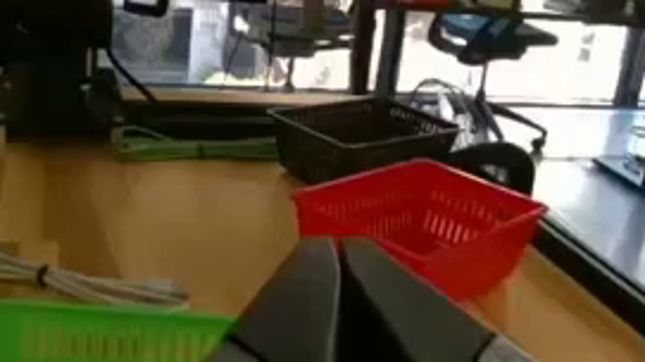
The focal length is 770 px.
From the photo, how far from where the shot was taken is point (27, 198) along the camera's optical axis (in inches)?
22.88

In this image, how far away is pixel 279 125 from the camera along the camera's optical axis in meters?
0.71

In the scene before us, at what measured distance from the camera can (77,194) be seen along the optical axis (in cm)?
60.4

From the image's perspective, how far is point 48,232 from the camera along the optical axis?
53.6cm

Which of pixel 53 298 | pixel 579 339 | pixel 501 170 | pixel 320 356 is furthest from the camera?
pixel 501 170

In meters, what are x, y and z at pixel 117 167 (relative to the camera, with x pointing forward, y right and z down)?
(0.670, -0.181, -0.012)

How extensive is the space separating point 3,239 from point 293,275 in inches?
18.89

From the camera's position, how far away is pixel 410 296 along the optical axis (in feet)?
0.28

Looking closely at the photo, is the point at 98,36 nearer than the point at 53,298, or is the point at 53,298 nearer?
the point at 53,298

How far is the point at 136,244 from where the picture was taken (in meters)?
0.54

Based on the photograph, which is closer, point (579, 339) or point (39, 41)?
point (579, 339)

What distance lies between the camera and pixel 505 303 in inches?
21.00

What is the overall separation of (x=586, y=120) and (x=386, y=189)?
12.821 feet

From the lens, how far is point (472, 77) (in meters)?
3.90

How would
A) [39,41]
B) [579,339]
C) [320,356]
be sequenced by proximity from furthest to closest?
[39,41] > [579,339] > [320,356]

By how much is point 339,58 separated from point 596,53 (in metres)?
1.70

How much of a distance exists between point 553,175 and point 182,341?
11.091 feet

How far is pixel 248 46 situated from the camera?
334.4cm

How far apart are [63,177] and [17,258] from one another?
0.15 meters

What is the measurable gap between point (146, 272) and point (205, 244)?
0.06m

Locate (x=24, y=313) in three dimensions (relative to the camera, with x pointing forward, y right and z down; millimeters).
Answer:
(349, -137, 61)

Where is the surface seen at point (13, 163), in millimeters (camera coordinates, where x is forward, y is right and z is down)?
(643, -265, -15)

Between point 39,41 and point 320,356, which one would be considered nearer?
point 320,356
